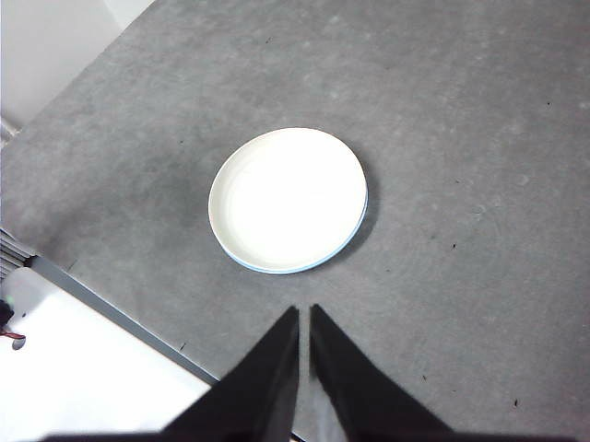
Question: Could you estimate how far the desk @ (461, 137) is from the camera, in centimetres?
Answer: 53.6 centimetres

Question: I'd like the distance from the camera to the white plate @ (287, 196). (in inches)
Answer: 21.3 inches

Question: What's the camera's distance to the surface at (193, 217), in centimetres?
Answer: 57.3 centimetres

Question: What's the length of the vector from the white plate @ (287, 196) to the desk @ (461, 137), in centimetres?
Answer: 23.7 centimetres

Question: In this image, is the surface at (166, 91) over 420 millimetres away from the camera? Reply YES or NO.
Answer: YES

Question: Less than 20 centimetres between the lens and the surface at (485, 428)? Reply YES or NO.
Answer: NO

